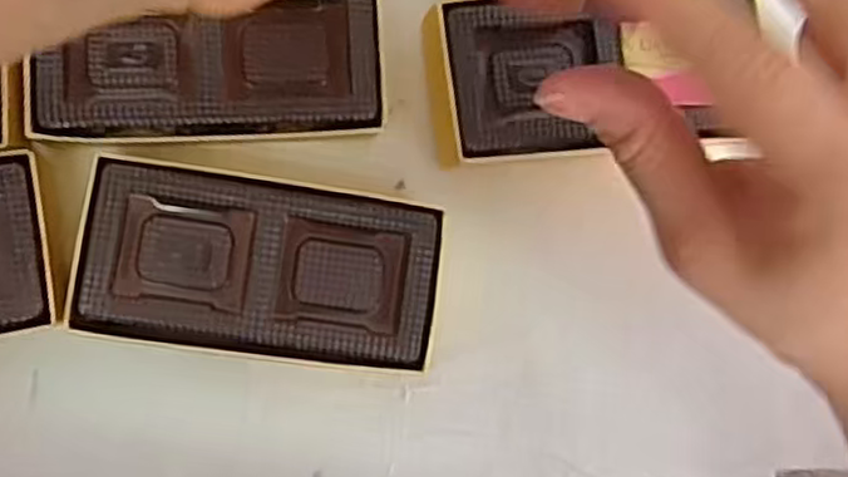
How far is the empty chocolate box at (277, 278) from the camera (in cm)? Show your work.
Endpoints: (78, 244), (437, 295)
Actual size ≈ 12.1 cm
Size in the image = √((437 - 78)² + (295 - 244)²) = 363 px
Focal length ≈ 850 px
Distance from the camera = focal length · actual size / size in the image = 850 · 12.1 / 363 = 28.3 cm
